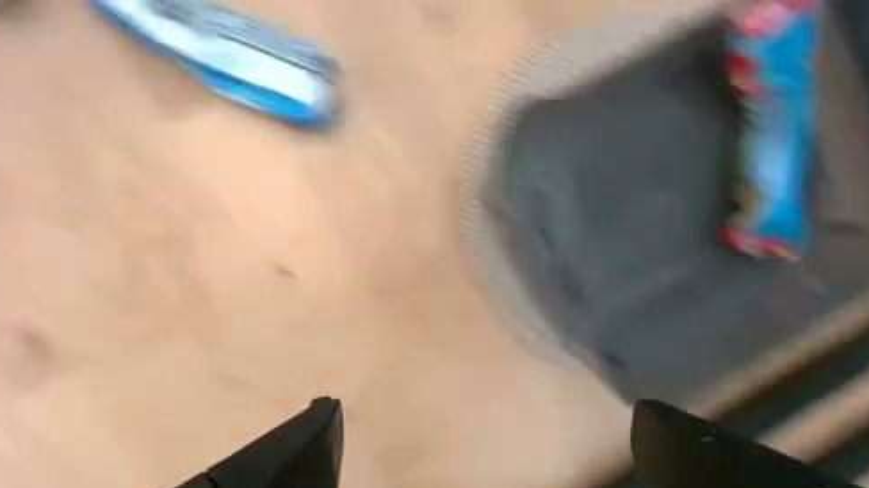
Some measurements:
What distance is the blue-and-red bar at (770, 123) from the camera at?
27.5 centimeters.
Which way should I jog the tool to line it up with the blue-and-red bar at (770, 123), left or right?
Right.
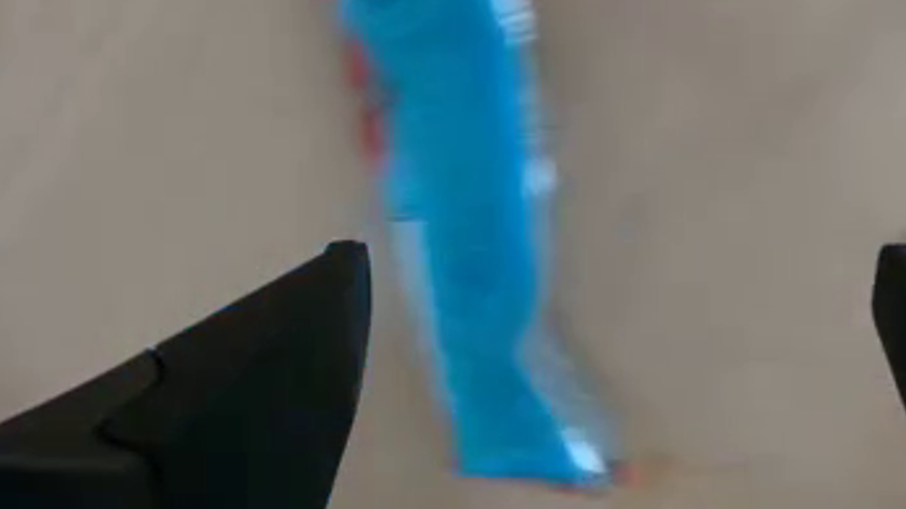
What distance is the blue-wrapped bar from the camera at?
16.8 centimeters.
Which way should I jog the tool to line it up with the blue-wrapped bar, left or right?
Left.
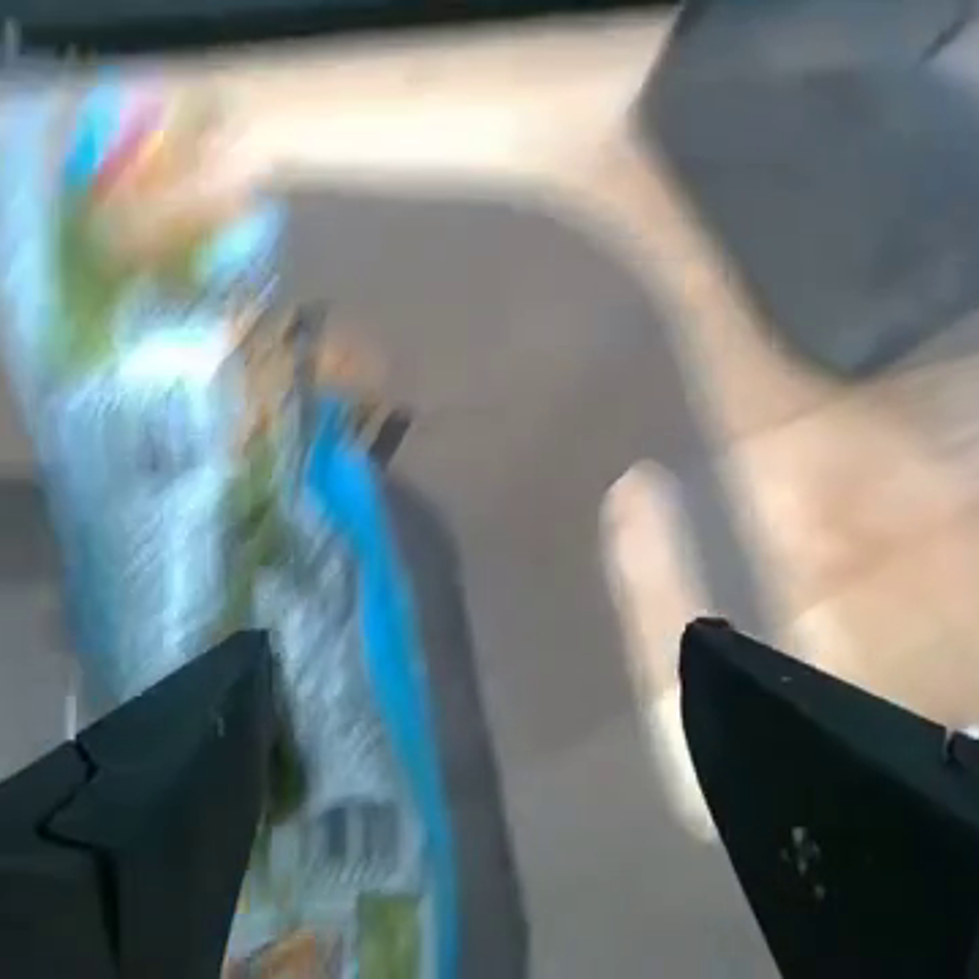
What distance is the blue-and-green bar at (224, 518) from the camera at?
12.3 centimeters.
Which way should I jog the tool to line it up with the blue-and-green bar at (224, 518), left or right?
Left.
